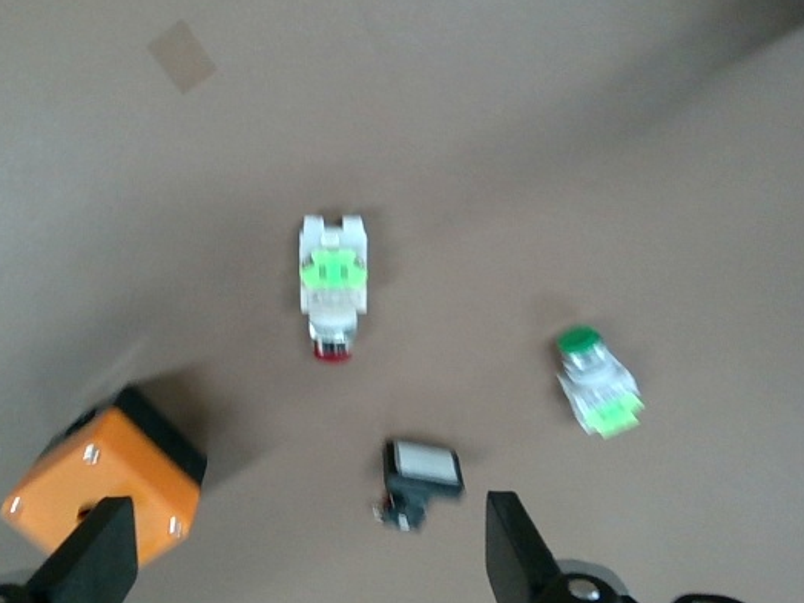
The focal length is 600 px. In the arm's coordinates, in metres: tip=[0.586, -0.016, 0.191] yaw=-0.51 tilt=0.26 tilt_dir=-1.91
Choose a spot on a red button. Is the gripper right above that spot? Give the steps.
Red button: pixel (335, 284)
Where the gripper would land: (319, 289)
Gap right in the image ~ 0.008 m
Gap up in the image ~ 0.002 m
Image right, in the arm's axes = (cos(yaw), sin(yaw)) = (cos(-0.51), sin(-0.51)) = (0.873, -0.488)
Image up, in the arm's axes = (-sin(yaw), cos(yaw)) = (0.488, 0.873)
Move = gap right * image right + gap up * image up = 0.008 * (0.873, -0.488) + 0.002 * (0.488, 0.873) = (0.008, -0.002) m
Target = tip + move = (0.586, -0.016) + (0.008, -0.002) = (0.594, -0.018) m
Distance to move = sqrt(0.008**2 + (-0.002)**2) = 0.008 m
Lined up (within 0.02 m)? 0.008 < 0.02, so yes
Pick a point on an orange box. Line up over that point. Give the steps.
Orange box: pixel (106, 477)
Where the gripper would land: (319, 289)
Gap right in the image ~ -0.117 m
Gap up in the image ~ -0.090 m
Image right, in the arm's axes = (cos(yaw), sin(yaw)) = (cos(-0.51), sin(-0.51)) = (0.873, -0.488)
Image up, in the arm's axes = (-sin(yaw), cos(yaw)) = (0.488, 0.873)
Move = gap right * image right + gap up * image up = -0.117 * (0.873, -0.488) + (-0.090) * (0.488, 0.873) = (-0.146, -0.021) m
Target = tip + move = (0.586, -0.016) + (-0.146, -0.021) = (0.440, -0.037) m
Distance to move = sqrt((-0.146)**2 + (-0.021)**2) = 0.148 m
Lined up to begin with (within 0.02 m)? 0.148 >= 0.02, so no
